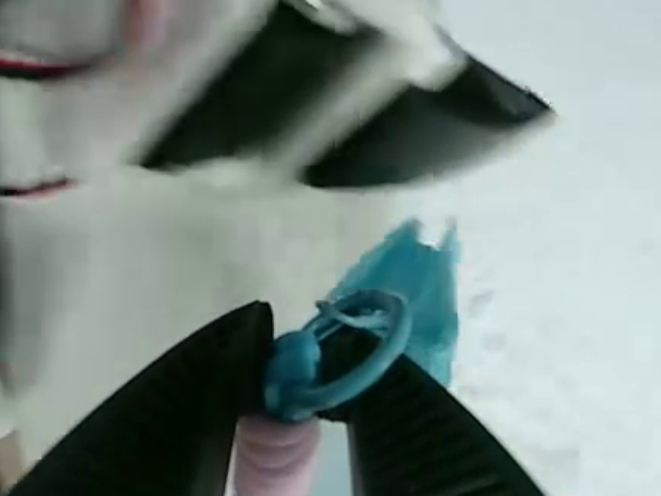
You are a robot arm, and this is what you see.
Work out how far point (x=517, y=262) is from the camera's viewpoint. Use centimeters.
34.3cm

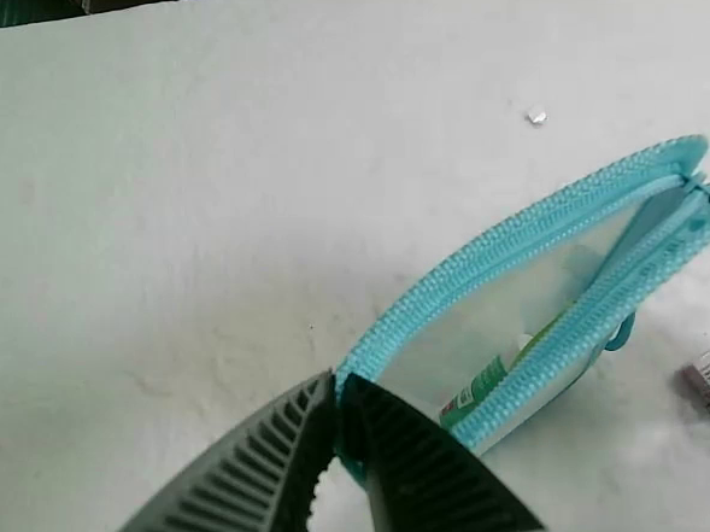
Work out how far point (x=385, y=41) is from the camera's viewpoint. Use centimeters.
38.3cm

